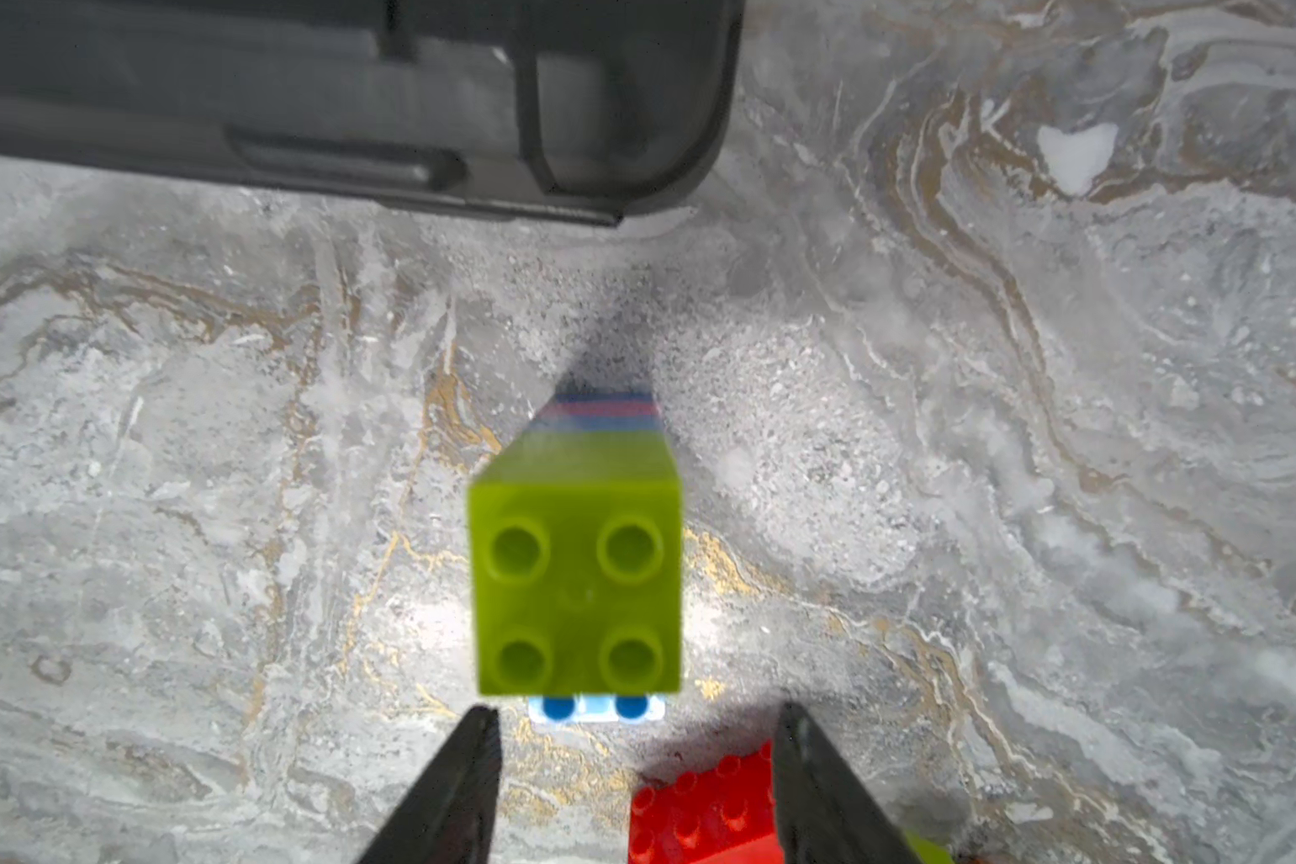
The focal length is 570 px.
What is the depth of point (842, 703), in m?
0.19
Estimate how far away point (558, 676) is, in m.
0.08
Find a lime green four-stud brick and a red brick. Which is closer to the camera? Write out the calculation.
Lime green four-stud brick: at (576, 589), depth ≈ 8.2 cm
Red brick: at (705, 831), depth ≈ 17.8 cm
Depths: 8.2 < 17.8
Answer: lime green four-stud brick
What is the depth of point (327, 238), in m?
0.17
